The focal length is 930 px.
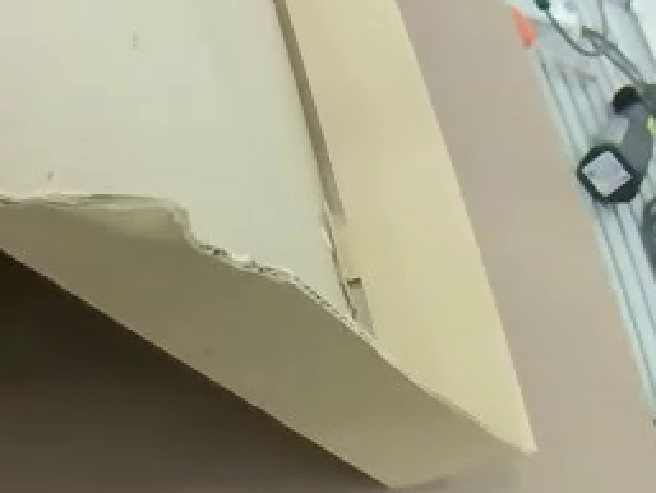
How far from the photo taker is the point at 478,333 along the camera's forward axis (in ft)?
0.97

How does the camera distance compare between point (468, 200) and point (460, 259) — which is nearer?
point (460, 259)

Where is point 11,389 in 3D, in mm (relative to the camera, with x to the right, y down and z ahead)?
(-79, 35, 221)

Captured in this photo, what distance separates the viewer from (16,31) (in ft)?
0.43

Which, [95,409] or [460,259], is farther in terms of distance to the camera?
[460,259]

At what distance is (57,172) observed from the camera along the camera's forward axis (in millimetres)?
131

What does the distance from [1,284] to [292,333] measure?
11.8cm

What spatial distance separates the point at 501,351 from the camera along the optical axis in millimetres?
292

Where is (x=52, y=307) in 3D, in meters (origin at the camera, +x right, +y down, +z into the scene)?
(-0.074, 0.016, 0.241)

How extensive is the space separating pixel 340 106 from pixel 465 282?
8.6 cm

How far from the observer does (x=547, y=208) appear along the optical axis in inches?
17.17

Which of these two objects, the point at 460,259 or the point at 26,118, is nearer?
the point at 26,118

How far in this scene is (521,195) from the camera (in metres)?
0.43

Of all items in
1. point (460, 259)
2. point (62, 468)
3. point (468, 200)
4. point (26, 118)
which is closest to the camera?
point (26, 118)

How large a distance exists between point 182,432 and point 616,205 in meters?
0.63

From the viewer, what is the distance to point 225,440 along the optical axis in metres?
0.26

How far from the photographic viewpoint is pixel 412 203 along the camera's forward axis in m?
0.32

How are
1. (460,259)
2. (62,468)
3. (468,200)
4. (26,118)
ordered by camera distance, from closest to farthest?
(26,118), (62,468), (460,259), (468,200)

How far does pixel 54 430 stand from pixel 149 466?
2.8 centimetres

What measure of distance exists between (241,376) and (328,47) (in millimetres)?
221

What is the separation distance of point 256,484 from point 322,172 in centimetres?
12.9

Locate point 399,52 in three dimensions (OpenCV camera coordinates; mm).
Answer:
(28, -73, 346)

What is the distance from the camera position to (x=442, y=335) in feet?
0.99
